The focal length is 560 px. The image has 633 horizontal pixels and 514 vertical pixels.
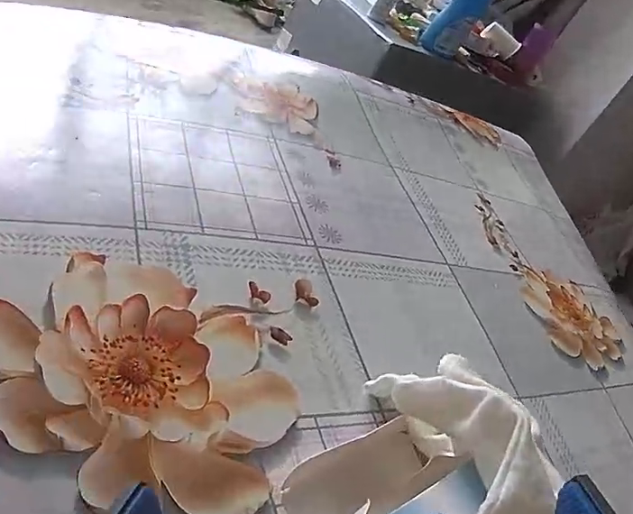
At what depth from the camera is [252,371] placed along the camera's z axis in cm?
21.9

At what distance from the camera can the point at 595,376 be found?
0.338 m

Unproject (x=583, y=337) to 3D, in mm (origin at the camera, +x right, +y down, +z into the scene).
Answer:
(194, 55, 367)

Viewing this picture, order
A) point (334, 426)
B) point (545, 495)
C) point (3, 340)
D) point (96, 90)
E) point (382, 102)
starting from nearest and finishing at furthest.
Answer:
point (545, 495) < point (3, 340) < point (334, 426) < point (96, 90) < point (382, 102)

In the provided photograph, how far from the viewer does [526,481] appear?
155 millimetres

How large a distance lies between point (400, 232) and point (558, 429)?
0.506 ft

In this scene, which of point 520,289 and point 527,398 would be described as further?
point 520,289

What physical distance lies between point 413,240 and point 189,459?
21.3 cm

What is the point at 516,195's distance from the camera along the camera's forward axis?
0.494 m

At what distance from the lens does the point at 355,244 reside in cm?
31.5

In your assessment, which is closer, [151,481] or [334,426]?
[151,481]

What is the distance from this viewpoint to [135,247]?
240 millimetres

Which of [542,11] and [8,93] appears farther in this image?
[542,11]

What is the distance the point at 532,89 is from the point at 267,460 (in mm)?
1366

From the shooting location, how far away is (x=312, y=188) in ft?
1.109

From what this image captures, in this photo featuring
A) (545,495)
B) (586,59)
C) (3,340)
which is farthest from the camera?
(586,59)

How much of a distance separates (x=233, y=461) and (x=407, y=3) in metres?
1.233

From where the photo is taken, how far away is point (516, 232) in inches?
17.07

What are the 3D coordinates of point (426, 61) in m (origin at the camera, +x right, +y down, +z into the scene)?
(0.211, -0.398, 1.054)

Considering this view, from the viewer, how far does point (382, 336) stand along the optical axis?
0.883 feet

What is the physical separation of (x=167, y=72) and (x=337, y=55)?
80.8cm

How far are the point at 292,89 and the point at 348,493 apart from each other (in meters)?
0.316

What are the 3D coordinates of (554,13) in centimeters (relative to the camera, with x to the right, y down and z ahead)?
(65.7, -72.9, 138.7)
